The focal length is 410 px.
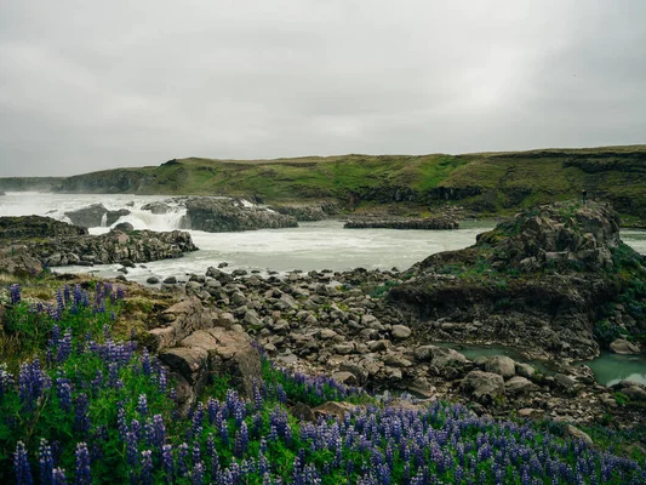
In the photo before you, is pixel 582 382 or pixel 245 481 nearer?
pixel 245 481

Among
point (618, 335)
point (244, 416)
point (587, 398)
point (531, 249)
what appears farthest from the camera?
point (531, 249)

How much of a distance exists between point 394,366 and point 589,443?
23.1 ft

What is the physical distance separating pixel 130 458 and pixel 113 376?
1.37 meters

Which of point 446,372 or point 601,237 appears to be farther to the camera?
point 601,237

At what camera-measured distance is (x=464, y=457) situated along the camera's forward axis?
6.19 m

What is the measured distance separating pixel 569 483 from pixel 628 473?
1700 millimetres

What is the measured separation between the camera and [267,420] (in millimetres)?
5713

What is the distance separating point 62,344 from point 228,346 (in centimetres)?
315

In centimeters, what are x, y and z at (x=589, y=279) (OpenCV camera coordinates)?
(1333, 186, 2093)

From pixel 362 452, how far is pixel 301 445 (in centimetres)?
91

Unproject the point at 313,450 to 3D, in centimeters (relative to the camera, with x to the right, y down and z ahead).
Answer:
(-13, 275, 542)

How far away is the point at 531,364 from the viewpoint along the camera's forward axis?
1605cm

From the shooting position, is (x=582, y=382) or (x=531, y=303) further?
(x=531, y=303)

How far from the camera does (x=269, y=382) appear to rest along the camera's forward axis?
8.49 meters

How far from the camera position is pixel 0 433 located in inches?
144

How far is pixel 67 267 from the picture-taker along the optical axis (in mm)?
34884

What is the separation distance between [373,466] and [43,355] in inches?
195

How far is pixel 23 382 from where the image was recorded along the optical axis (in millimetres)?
4079

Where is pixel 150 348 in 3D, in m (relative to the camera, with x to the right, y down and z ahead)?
(-3.13, 1.93, 7.38)

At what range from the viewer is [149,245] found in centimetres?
4167

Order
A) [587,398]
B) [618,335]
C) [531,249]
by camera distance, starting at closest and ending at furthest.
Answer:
[587,398]
[618,335]
[531,249]

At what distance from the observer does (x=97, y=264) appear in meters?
36.1
